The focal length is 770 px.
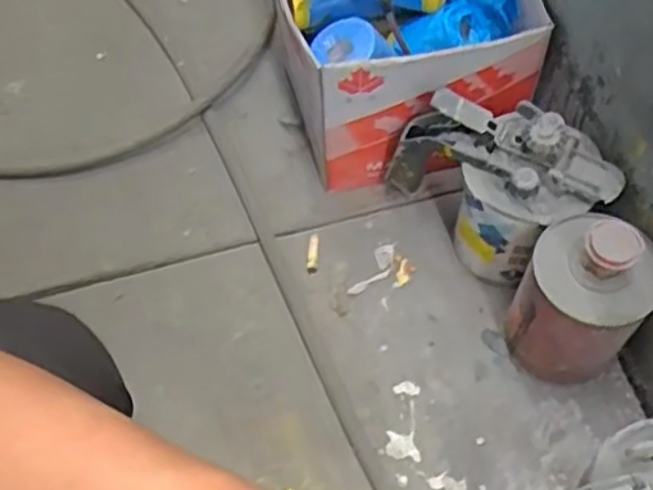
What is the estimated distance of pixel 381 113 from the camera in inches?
27.87

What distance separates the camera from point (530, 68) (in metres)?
0.702

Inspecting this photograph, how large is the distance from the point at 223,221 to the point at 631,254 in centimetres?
39.7

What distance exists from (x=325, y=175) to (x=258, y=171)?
0.082 metres

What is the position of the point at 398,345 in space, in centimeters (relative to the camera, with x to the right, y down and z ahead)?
(6.7, 9.4, 72.3)

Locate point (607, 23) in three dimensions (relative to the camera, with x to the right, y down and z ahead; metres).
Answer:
(0.222, -0.175, 0.616)

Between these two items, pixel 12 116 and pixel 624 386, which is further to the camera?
pixel 12 116

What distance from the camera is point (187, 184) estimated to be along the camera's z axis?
80.0 centimetres

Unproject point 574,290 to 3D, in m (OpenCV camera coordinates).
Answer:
(0.188, 0.035, 0.592)

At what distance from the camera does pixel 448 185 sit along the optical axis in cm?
80.0

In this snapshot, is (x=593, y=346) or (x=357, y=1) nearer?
(x=593, y=346)

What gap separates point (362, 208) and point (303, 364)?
176mm

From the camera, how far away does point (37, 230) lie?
2.691 ft

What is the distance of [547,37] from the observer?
2.211ft

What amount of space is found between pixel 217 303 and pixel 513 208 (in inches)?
11.57

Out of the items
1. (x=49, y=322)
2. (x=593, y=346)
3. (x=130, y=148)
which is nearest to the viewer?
(x=49, y=322)

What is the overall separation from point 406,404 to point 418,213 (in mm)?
205

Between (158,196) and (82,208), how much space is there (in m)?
0.089

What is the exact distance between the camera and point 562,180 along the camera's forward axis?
62.7 cm

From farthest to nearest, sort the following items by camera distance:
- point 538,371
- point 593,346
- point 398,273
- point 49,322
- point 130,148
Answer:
point 130,148, point 398,273, point 538,371, point 593,346, point 49,322

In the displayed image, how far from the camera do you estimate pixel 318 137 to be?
74.5 cm

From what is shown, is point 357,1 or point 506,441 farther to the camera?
point 357,1

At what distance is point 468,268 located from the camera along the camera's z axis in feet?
2.455
